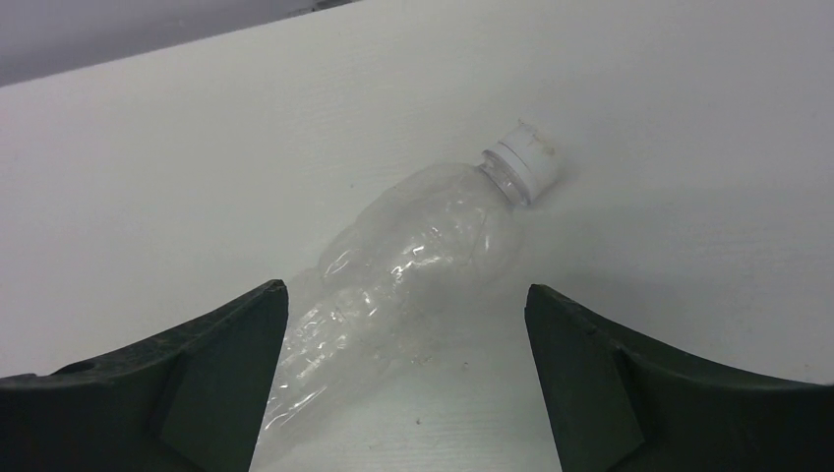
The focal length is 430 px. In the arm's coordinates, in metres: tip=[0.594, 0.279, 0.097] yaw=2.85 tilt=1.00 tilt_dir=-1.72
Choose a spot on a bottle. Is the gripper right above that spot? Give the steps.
Bottle: at (430, 243)
Going straight down, the gripper lands at: (439, 285)
Gap right in the image ≈ -0.005 m
Gap up in the image ≈ 0.023 m
Image right, in the arm's axes = (cos(yaw), sin(yaw)) = (cos(2.85), sin(2.85)) = (-0.958, 0.287)
Image up, in the arm's axes = (-sin(yaw), cos(yaw)) = (-0.287, -0.958)
Move = gap right × image right + gap up × image up = -0.005 × (-0.958, 0.287) + 0.023 × (-0.287, -0.958) = (-0.002, -0.023) m
Goal = tip + move = (0.594, 0.279) + (-0.002, -0.023) = (0.592, 0.256) m
Distance to move = √((-0.002)² + (-0.023)²) = 0.023 m
Lined up (within 0.02 m)? 0.023 ≥ 0.02, so no
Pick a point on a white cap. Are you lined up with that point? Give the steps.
White cap: at (522, 151)
Going straight down, the gripper lands at: (439, 285)
Gap right in the image ≈ 0.043 m
Gap up in the image ≈ 0.065 m
Image right, in the arm's axes = (cos(yaw), sin(yaw)) = (cos(2.85), sin(2.85)) = (-0.958, 0.287)
Image up, in the arm's axes = (-sin(yaw), cos(yaw)) = (-0.287, -0.958)
Move = gap right × image right + gap up × image up = 0.043 × (-0.958, 0.287) + 0.065 × (-0.287, -0.958) = (-0.060, -0.050) m
Goal = tip + move = (0.594, 0.279) + (-0.060, -0.050) = (0.534, 0.229) m
Distance to move = √((-0.060)² + (-0.050)²) = 0.078 m
Lined up (within 0.02 m)? 0.078 ≥ 0.02, so no
